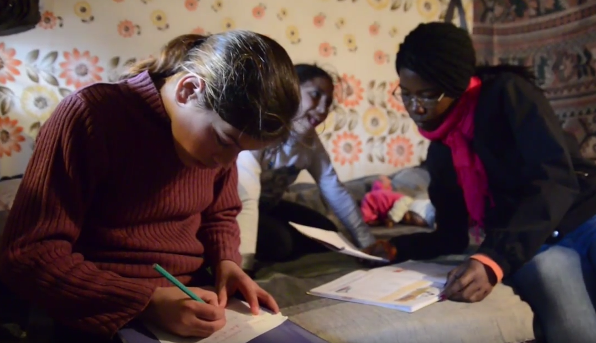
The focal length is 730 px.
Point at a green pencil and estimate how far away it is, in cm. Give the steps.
Pixel: (176, 282)
Edges: (153, 265), (204, 303)
Apparent span = sqrt((204 - 153)^2 + (303 - 265)^2) = 64 px
Actual span: about 11.1 cm
Distance from the camera = focal length * actual span / apparent span = 730 * 11.1 / 64 = 126.6 cm
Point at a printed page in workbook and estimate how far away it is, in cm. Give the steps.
Pixel: (390, 286)
Edges: (308, 291), (446, 280)
Apparent span = sqrt((446 - 308)^2 + (291 - 280)^2) = 138 px
Actual span: about 31.2 cm
Distance from the camera = focal length * actual span / apparent span = 730 * 31.2 / 138 = 165.0 cm
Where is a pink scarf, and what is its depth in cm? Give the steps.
Pixel: (465, 154)
Edges: (471, 78), (477, 240)
Apparent span = sqrt((477 - 471)^2 + (240 - 78)^2) = 162 px
Actual span: about 39.6 cm
Distance from the camera = focal length * actual span / apparent span = 730 * 39.6 / 162 = 178.4 cm
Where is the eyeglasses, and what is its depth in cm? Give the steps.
Pixel: (417, 99)
Edges: (393, 96), (438, 103)
Apparent span = sqrt((438 - 393)^2 + (103 - 96)^2) = 46 px
Actual span: about 11.3 cm
Distance from the camera = focal length * actual span / apparent span = 730 * 11.3 / 46 = 179.3 cm
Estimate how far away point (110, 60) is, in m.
2.321
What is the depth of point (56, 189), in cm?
126.5
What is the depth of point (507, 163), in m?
1.709
